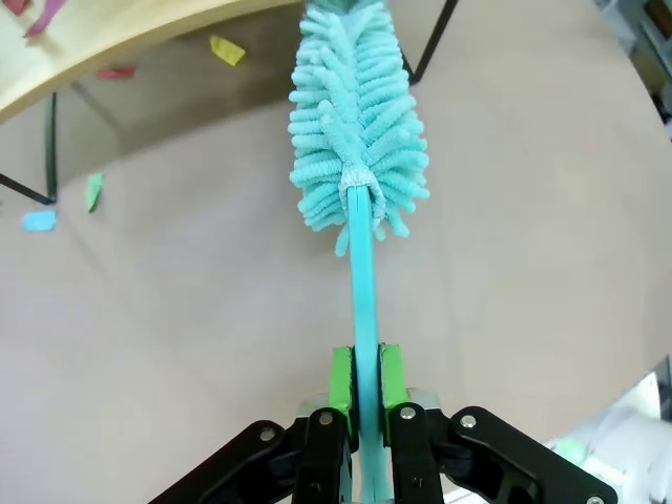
[request] Which has the larger distance to the camera, the fluffy teal duster near [357, 126] or the point at [539, 150]?
[reply] the point at [539, 150]
[request] Does the gap between the lens and the point at [121, 143] exceed 61 centimetres?
[reply] nope
[request] How far is the point at [443, 294] from me, looking through this camera?
[reply] 33.6 centimetres
[request] What depth would a depth sensor at the camera report for the point at [488, 22]?
[reply] 39.1 centimetres
[request] Compute the norm of the vector from the point at [121, 143] to the fluffy teal duster near [357, 126].
[reply] 29.2 centimetres
[request] Give the 3D distance separating the point at [615, 360] and the point at [167, 350].
[reply] 46.9 centimetres
